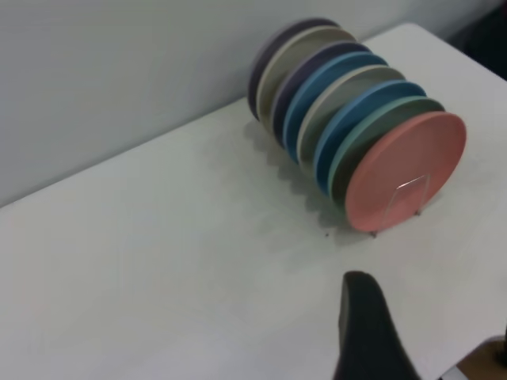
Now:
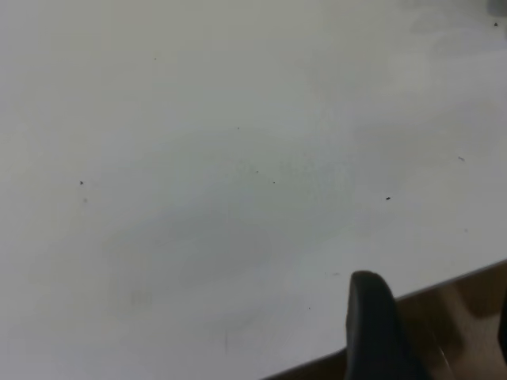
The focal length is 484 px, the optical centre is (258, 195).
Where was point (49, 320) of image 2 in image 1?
out of view
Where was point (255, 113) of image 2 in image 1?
[155, 369]
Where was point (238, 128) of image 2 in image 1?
out of view
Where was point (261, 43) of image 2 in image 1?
[151, 300]
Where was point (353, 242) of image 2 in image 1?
out of view
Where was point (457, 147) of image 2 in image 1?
[316, 364]
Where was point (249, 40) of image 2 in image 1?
[141, 300]
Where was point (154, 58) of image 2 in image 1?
[61, 335]
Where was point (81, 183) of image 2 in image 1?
out of view
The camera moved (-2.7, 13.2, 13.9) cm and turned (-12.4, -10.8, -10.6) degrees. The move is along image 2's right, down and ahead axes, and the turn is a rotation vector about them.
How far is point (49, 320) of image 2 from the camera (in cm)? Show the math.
Match in image 1: out of view, so can't triangulate
Depth by eye ≈ 36.6 cm
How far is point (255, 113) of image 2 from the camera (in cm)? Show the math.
Match in image 1: (155, 369)
Lens distortion: small
Corrected for the turn = (155, 369) rotated by (12.4, 10.8, 10.6) degrees = (232, 243)
Parallax in y = 243 - 113 = 130 px
Pixels from centre = 243 - 195 = 48 px
Depth = (focal length · move down - pixels from centre · move ahead) / parallax = (484 · 13.2 - 48 · 13.9) / 130 = (6388.8 - 667.2) / 130 = 5721.6 / 130 = 44.0 cm
